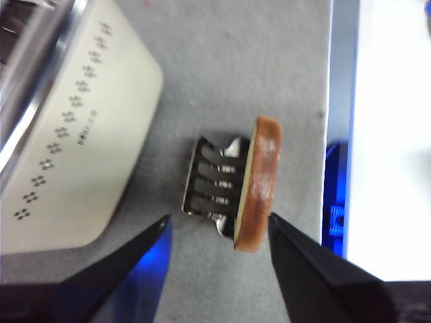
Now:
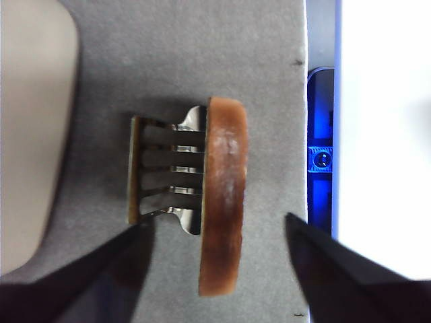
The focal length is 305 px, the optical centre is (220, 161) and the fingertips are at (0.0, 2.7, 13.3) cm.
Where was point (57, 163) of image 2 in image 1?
[130, 169]
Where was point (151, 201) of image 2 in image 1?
[198, 202]
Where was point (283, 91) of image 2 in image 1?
[308, 134]
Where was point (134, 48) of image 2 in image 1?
[199, 95]
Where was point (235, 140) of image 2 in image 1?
[273, 146]
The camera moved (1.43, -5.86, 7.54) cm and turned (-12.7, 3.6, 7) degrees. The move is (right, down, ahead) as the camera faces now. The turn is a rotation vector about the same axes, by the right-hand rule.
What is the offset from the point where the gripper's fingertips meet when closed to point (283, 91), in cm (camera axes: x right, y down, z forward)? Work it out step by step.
In image 1: (308, 134)
Lens distortion: small
Without the rotation = (308, 134) rotated by (12.7, -3.6, -7) degrees = (283, 55)
Shift in y = 55 - 91 = -36 px
Pixels from centre = 55 - 161 = -106 px
Depth = (focal length * move down - pixels from centre * move ahead) / shift = (305 * (-5.86) - (-106) * 7.54) / (-36) = (-1787.3 - (-799.24)) / (-36) = -988.06 / (-36) = 27.4 cm
Right of the camera = (x - centre x) * depth / focal length = (283 - 220) * 27.4 / 305 = 5.7 cm
Down from the camera = (y - centre y) * depth / focal length = (91 - 161) * 27.4 / 305 = -6.3 cm
Offset = (right, down, depth) - fingertips = (5.7, -6.3, 27.4) - (0.0, 2.7, 13.3) = (5.7, -9.0, 14.1) cm
Between the fingers? no
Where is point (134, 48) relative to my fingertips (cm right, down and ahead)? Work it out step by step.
In image 1: (199, 95)
Lens distortion: small
Without the rotation = (199, 95) rotated by (12.7, -3.6, -7) degrees = (164, 23)
Shift in x = 164 - 134 = 30 px
Pixels from centre = 164 - 220 = -56 px
Depth = (focal length * move right - pixels from centre * move ahead) / shift = (305 * 1.43 - (-56) * 7.54) / 30 = (436.15 - (-422.24)) / 30 = 858.39 / 30 = 28.6 cm
Right of the camera = (x - centre x) * depth / focal length = (134 - 220) * 28.6 / 305 = -8.1 cm
Down from the camera = (y - centre y) * depth / focal length = (48 - 161) * 28.6 / 305 = -10.6 cm
Offset = (right, down, depth) - fingertips = (-8.1, -10.6, 28.6) - (0.0, 2.7, 13.3) = (-8.1, -13.3, 15.3) cm
Between the fingers? no
